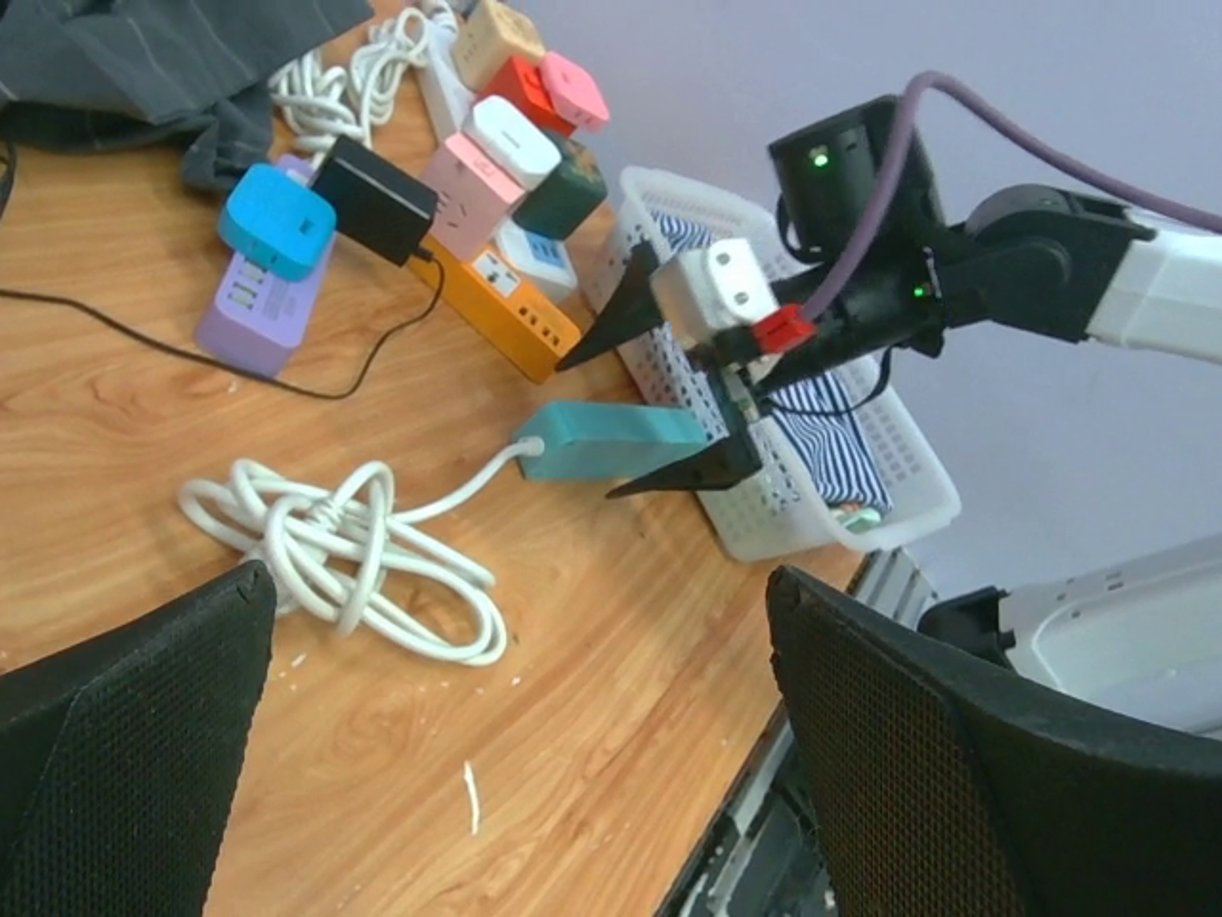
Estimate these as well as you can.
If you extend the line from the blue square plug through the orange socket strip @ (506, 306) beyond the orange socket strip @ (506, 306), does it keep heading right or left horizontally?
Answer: Right.
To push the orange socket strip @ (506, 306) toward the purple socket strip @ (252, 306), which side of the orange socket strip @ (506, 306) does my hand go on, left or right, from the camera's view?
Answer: Right.
